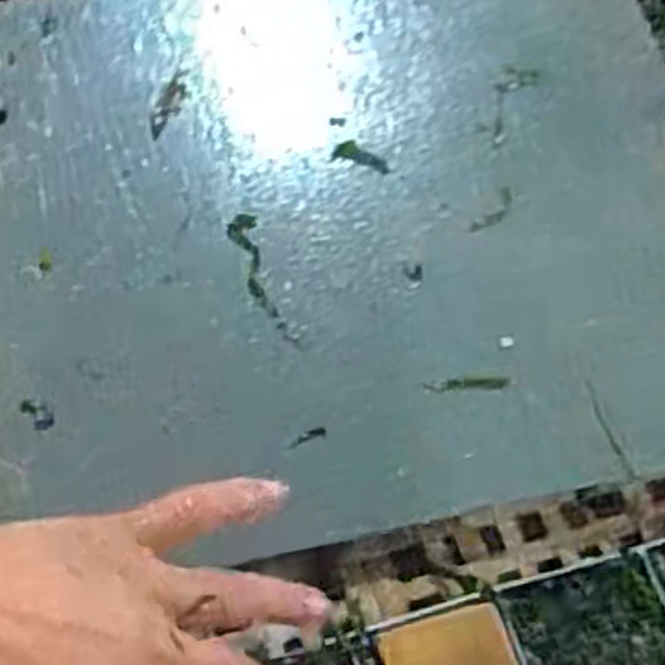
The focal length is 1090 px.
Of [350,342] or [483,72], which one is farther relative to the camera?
[483,72]

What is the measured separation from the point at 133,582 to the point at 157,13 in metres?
0.282

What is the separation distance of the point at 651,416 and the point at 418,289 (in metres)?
0.103

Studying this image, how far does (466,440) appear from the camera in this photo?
445 mm

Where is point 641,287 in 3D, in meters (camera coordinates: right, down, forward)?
(0.125, -0.018, 0.479)

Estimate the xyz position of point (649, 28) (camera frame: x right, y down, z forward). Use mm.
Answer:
(142, -139, 541)

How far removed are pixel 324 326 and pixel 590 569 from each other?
14.1cm

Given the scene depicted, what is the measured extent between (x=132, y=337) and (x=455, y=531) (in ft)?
0.505

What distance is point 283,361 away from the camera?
0.451m

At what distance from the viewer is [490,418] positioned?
1.476ft

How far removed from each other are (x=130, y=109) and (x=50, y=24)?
0.058 meters

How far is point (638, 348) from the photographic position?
18.40 inches

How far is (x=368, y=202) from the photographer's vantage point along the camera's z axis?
0.482 m

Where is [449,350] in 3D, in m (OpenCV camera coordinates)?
(0.046, 0.008, 0.459)

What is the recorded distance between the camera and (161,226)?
1.536ft

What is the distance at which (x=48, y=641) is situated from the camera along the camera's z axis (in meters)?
0.316

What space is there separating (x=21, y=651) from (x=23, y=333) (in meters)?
0.164

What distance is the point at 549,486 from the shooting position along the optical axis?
0.440 metres

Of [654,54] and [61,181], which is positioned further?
[654,54]

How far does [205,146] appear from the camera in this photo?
0.484 metres
